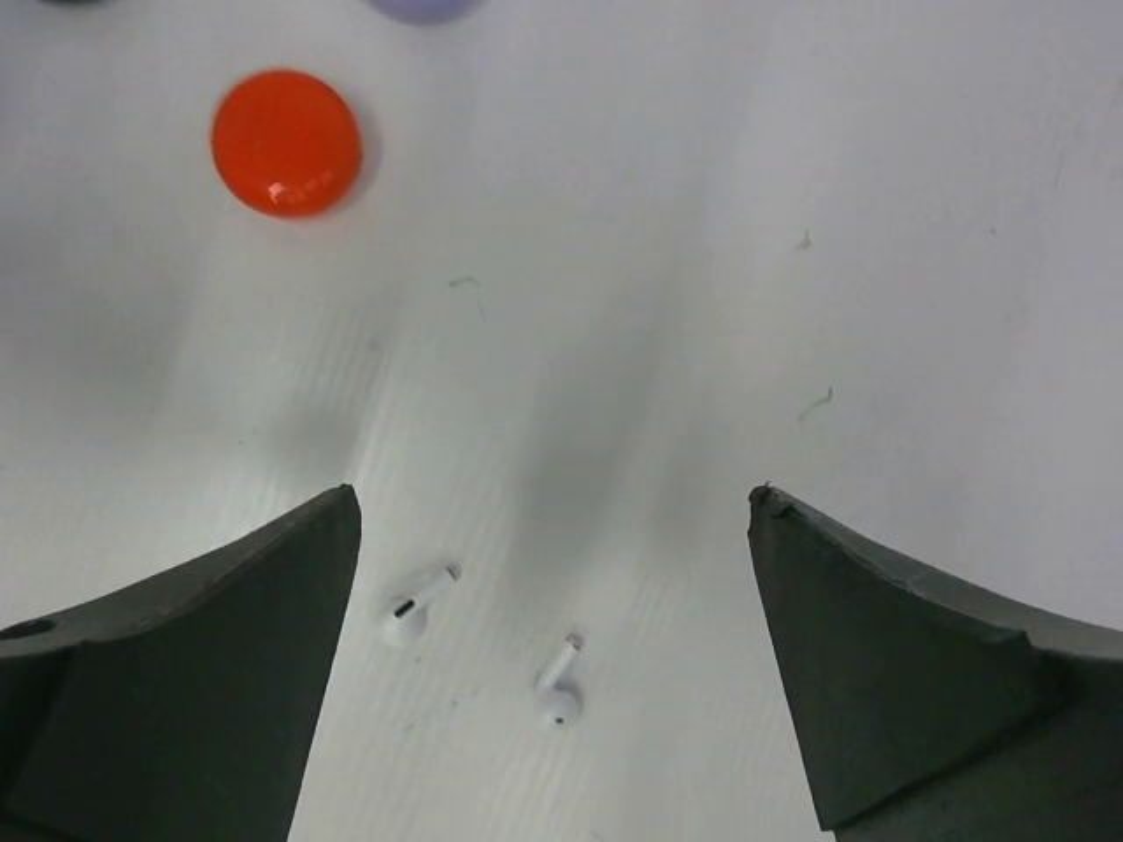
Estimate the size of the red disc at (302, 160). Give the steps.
Real size ≈ 4.9 cm
Edge pixels: (232, 90), (341, 199)
Size in pixels = √((341 − 232)² + (199 − 90)²) = 154 px
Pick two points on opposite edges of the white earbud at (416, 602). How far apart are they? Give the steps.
Real size ≈ 2.7 cm
Edge pixels: (390, 644), (432, 578)
Size in pixels = √((432 − 390)² + (644 − 578)²) = 78 px
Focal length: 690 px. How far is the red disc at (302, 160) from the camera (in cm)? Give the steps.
Distance = focal length × real size / size in pixels = 690 × 4.9 / 154 = 22.0 cm
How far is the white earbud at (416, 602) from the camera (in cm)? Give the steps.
Distance = focal length × real size / size in pixels = 690 × 2.7 / 78 = 23.9 cm
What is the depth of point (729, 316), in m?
0.249
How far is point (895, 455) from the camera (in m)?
0.251
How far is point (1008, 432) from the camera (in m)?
0.253
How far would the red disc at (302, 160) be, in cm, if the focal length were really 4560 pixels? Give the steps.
Distance = focal length × real size / size in pixels = 4560 × 4.9 / 154 = 145.1 cm
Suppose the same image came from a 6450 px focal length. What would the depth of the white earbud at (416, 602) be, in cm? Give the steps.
Distance = focal length × real size / size in pixels = 6450 × 2.7 / 78 = 223.3 cm
